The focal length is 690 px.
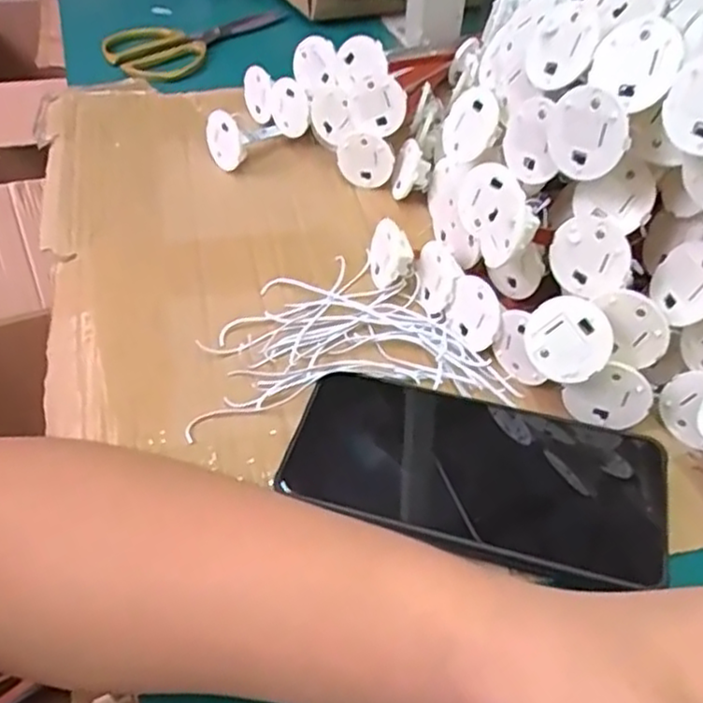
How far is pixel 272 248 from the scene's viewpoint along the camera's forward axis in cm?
42.1

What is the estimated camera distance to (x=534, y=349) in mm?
326

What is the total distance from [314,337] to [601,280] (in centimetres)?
14.6

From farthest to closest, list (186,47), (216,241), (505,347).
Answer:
(186,47) → (216,241) → (505,347)

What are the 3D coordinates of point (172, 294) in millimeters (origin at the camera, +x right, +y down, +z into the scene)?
(-107, -34, 413)

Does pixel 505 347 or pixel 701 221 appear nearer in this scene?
pixel 701 221

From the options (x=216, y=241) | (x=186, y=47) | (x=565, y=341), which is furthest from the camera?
(x=186, y=47)

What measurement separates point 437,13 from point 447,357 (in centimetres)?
40.1

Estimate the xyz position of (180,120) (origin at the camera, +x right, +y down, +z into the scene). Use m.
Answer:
(-0.129, -0.175, 0.525)

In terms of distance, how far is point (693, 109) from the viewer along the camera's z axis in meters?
0.273

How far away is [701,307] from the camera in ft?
1.008

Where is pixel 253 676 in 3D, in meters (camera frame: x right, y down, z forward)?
(-0.030, 0.099, 0.211)

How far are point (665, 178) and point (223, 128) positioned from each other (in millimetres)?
282

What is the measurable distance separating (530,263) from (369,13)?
16.84 inches

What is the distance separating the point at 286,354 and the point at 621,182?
0.184m

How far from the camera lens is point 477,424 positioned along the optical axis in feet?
3.628

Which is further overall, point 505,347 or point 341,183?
point 341,183

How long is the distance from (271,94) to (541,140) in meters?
0.246

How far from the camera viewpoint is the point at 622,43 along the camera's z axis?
299 mm

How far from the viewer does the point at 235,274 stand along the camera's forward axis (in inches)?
16.37

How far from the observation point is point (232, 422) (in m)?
0.337

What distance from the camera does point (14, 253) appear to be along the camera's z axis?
1.124 metres

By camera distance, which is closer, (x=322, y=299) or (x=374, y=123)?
(x=322, y=299)
